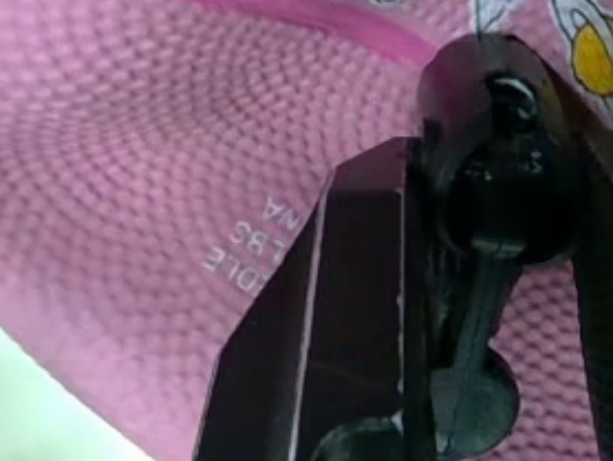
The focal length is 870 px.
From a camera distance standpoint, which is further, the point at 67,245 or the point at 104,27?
the point at 67,245

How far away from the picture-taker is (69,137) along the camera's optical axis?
10.2cm

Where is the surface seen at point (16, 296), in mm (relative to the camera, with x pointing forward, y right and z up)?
(119, -38, -8)

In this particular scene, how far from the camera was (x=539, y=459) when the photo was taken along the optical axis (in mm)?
100

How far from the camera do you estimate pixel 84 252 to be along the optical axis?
111 mm

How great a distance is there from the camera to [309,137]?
10.4 cm

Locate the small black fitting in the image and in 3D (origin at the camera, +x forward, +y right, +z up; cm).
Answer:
(497, 159), at (8.2, 1.8, 0.7)

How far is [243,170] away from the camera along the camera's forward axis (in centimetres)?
10.6

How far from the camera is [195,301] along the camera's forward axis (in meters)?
0.111

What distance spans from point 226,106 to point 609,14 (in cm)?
4.5

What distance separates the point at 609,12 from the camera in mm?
88

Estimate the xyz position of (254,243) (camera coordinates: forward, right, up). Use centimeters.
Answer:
(10.9, -0.6, -0.1)

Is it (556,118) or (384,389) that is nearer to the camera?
(384,389)

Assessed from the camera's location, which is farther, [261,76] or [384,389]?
[261,76]

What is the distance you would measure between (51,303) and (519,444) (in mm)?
61

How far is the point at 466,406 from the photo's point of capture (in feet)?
0.316
